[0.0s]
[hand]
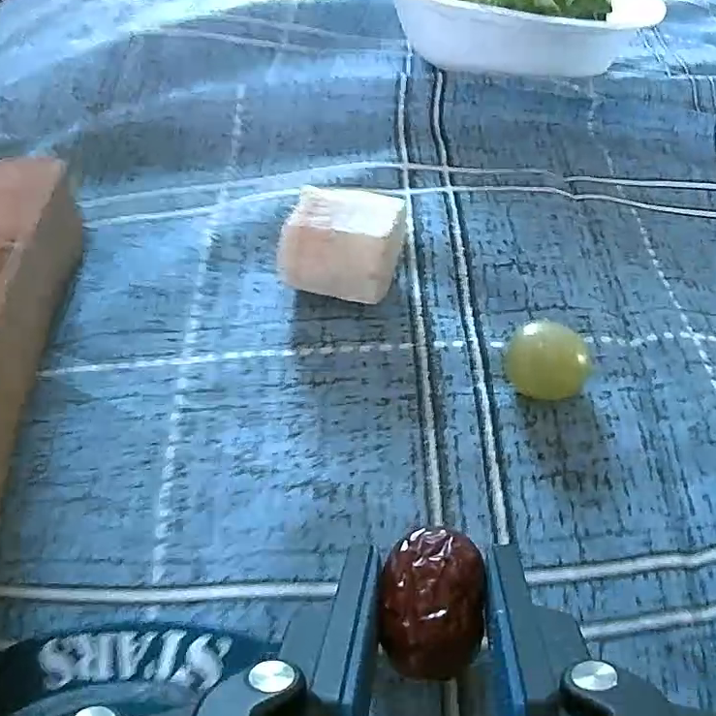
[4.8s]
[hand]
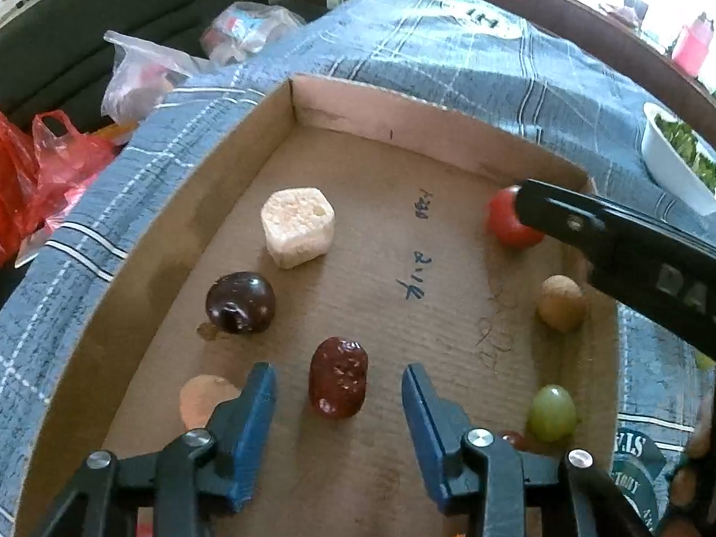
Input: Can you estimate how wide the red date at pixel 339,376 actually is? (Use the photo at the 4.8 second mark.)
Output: It measures about 2.1 cm.
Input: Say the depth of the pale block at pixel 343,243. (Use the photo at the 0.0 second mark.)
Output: I'd say 15.7 cm.
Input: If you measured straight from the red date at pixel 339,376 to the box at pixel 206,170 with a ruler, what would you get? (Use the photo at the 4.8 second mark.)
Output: They're about 11.0 cm apart.
